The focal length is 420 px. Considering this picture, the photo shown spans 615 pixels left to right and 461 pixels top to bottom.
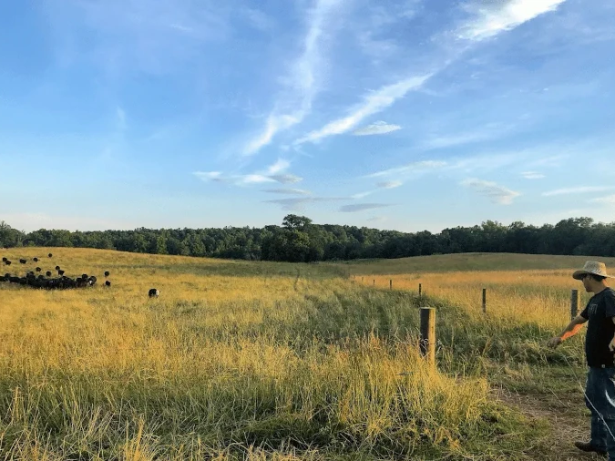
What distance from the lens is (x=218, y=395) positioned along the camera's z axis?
15.5 feet

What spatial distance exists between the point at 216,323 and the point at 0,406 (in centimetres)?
755

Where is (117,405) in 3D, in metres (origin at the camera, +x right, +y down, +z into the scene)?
(-2.05, 1.90, 4.55)

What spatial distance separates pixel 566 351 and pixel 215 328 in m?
8.13

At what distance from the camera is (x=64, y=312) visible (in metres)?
17.0

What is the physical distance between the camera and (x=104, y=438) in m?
4.01

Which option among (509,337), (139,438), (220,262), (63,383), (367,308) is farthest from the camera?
(220,262)

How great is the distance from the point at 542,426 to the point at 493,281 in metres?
26.4

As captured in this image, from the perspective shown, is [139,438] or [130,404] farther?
[130,404]

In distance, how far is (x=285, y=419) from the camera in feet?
13.9

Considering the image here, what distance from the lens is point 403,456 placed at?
3.80 metres

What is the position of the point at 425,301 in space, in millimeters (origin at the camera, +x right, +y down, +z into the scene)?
(4756, 2846, 16660)

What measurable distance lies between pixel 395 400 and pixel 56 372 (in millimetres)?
4268

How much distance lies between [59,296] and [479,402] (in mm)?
25017

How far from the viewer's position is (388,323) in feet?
39.8

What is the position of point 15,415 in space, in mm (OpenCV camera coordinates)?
(-3038, 1937, 4412)

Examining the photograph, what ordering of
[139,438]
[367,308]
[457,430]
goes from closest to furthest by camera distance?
[139,438] → [457,430] → [367,308]

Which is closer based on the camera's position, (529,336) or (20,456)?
(20,456)

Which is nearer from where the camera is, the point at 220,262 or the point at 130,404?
the point at 130,404

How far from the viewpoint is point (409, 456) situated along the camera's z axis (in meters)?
3.79

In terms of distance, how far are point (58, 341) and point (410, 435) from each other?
6.30 metres

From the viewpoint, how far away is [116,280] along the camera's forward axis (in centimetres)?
3455

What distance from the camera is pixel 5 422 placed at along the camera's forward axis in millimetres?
4386
